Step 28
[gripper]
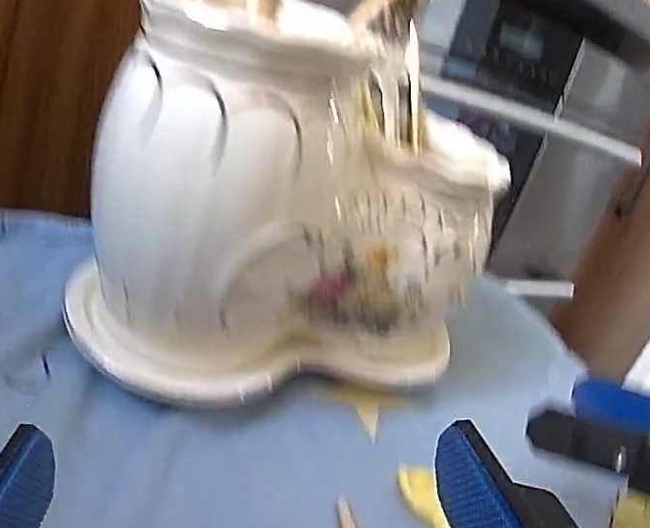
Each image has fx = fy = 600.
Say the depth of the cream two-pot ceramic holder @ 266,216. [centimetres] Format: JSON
{"result_cm": 18.5}
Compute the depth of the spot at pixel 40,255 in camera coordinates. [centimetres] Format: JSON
{"result_cm": 26.9}
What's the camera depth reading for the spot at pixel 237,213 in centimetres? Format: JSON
{"result_cm": 18.1}
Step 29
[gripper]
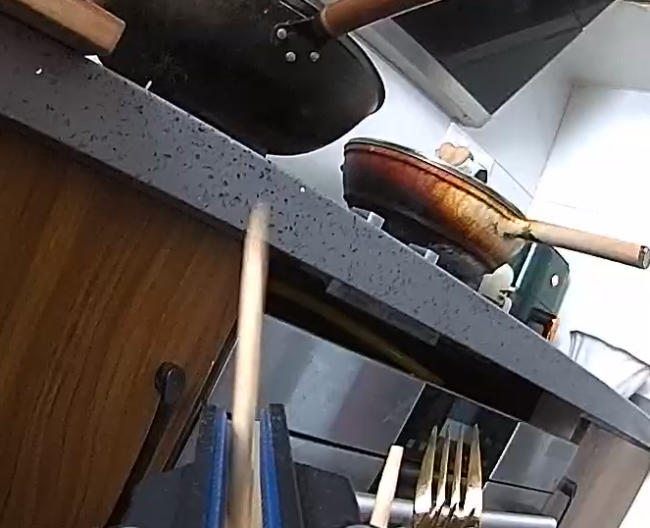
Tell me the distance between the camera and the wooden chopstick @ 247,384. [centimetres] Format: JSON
{"result_cm": 12.7}
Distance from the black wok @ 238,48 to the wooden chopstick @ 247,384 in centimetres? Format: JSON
{"result_cm": 45.1}
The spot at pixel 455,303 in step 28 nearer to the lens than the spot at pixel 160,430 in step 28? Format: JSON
{"result": false}
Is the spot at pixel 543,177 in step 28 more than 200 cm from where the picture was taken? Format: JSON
{"result": false}
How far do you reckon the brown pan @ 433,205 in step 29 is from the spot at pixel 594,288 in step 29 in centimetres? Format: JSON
{"result_cm": 68.3}
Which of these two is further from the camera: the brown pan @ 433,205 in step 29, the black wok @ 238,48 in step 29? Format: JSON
{"result": "brown pan"}
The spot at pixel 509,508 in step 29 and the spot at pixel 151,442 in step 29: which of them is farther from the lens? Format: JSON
{"result": "spot at pixel 509,508 in step 29"}
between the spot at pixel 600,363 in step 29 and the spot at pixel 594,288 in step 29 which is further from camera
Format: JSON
{"result": "spot at pixel 594,288 in step 29"}
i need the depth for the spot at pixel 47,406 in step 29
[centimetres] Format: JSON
{"result_cm": 32.5}
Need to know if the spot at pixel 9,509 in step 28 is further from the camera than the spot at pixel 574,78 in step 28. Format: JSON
{"result": false}
